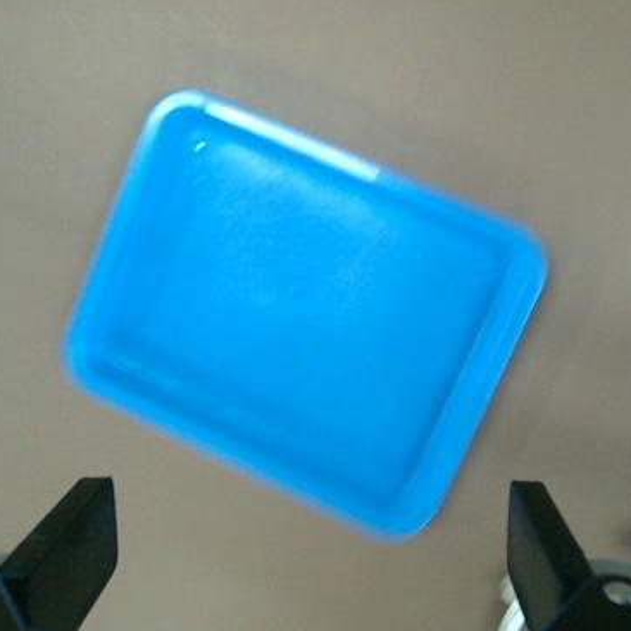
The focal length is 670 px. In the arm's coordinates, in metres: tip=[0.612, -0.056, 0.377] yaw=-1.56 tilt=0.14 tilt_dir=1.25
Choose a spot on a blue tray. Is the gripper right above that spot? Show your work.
Blue tray: pixel (300, 311)
Where the gripper would land: (406, 323)
Gap right in the image ≈ -0.087 m
Gap up in the image ≈ 0.010 m
Image right, in the arm's axes = (cos(yaw), sin(yaw)) = (cos(-1.56), sin(-1.56)) = (0.011, -1.000)
Image up, in the arm's axes = (-sin(yaw), cos(yaw)) = (1.000, 0.011)
Move = gap right × image right + gap up × image up = -0.087 × (0.011, -1.000) + 0.010 × (1.000, 0.011) = (0.009, 0.087) m
Goal = tip + move = (0.612, -0.056) + (0.009, 0.087) = (0.621, 0.031) m
Length of the move = √(0.009² + 0.087²) = 0.087 m
Lined up (within 0.02 m)? 0.087 ≥ 0.02, so no
